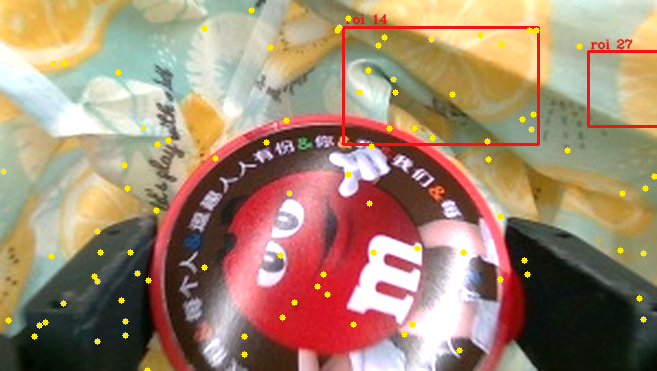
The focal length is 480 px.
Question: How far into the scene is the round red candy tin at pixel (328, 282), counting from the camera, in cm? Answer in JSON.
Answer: {"value_cm": 7.5}

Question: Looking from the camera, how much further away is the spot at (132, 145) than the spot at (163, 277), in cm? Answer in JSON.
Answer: {"value_cm": 3.7}

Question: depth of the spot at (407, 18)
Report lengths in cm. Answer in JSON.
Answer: {"value_cm": 12.6}

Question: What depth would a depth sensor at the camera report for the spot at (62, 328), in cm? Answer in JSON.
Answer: {"value_cm": 5.8}

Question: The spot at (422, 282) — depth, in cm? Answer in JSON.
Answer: {"value_cm": 7.5}

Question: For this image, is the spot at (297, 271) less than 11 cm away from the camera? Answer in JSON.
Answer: {"value": true}

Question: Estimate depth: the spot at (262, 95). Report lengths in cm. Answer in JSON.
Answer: {"value_cm": 17.5}

